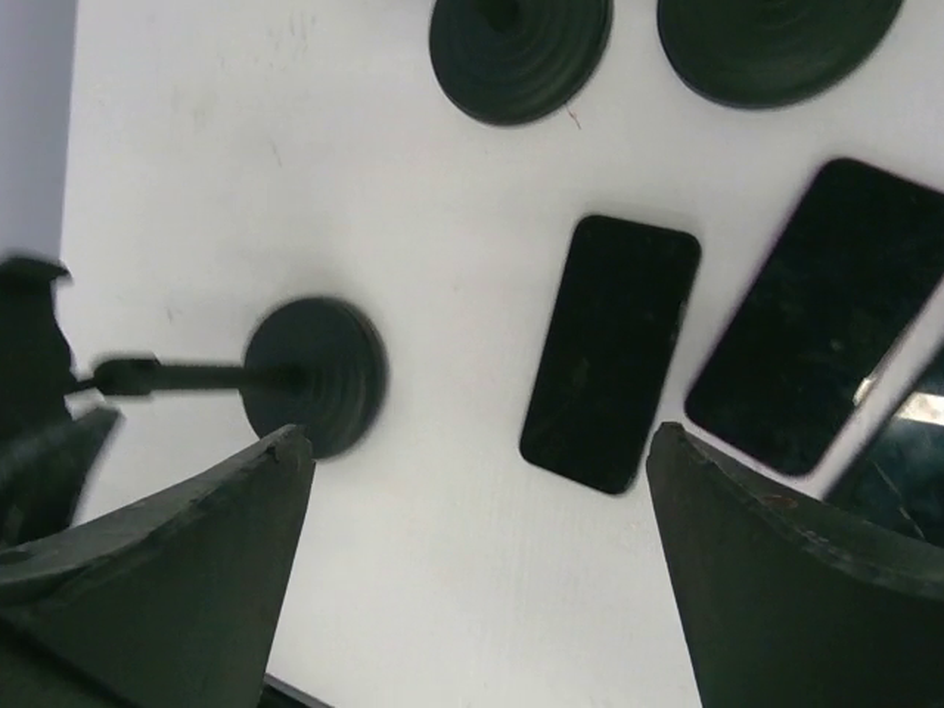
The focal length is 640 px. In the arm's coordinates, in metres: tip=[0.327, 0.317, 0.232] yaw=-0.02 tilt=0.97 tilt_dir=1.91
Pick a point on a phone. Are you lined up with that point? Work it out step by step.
Phone: pixel (629, 273)
Going straight down, the gripper lands at: (672, 392)
Error right in the image ≈ -0.021 m
Error up in the image ≈ 0.064 m
Image right, in the arm's axes = (cos(yaw), sin(yaw)) = (cos(-0.02), sin(-0.02)) = (1.000, -0.020)
Image up, in the arm's axes = (-sin(yaw), cos(yaw)) = (0.020, 1.000)
Move = error right × image right + error up × image up = -0.021 × (1.000, -0.020) + 0.064 × (0.020, 1.000) = (-0.020, 0.064) m
Target = tip + move = (0.327, 0.317) + (-0.020, 0.064) = (0.307, 0.381) m
Distance to move = √((-0.020)² + 0.064²) = 0.067 m
Lined up (within 0.02 m)? 0.067 ≥ 0.02, so no
